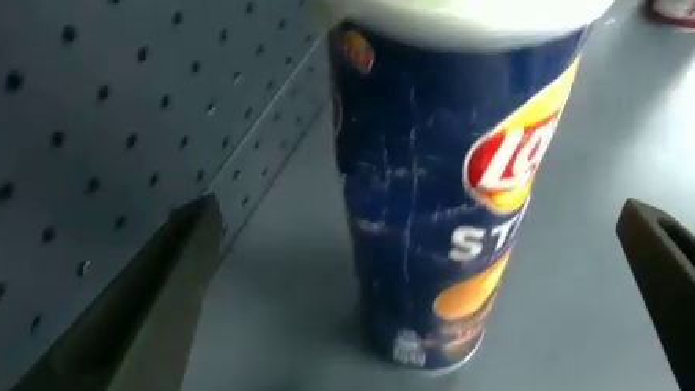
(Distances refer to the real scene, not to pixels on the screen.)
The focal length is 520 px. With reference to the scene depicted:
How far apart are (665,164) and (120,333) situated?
346 mm

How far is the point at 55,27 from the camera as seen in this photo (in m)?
0.19

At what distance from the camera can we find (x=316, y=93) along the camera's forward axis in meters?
0.39

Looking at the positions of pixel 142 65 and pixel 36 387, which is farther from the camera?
pixel 142 65

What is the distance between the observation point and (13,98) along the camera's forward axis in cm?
18.6

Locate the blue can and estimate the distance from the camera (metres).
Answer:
[448,182], 0.143 metres

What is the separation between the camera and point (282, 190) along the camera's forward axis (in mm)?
355

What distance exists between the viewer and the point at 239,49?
0.979 ft

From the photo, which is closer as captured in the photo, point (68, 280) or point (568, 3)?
point (568, 3)

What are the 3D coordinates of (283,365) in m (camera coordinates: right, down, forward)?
(-0.034, 0.091, 0.273)

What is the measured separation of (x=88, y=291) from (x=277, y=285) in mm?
104

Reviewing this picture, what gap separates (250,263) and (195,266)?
210 millimetres

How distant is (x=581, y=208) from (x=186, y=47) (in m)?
0.24

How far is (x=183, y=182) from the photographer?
0.28 m

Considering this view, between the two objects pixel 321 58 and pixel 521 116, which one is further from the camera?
pixel 321 58

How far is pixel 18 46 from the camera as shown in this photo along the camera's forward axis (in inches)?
7.25

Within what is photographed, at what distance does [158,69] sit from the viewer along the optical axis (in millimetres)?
243

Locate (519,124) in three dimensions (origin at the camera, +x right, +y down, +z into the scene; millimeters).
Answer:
(43, -18, 128)
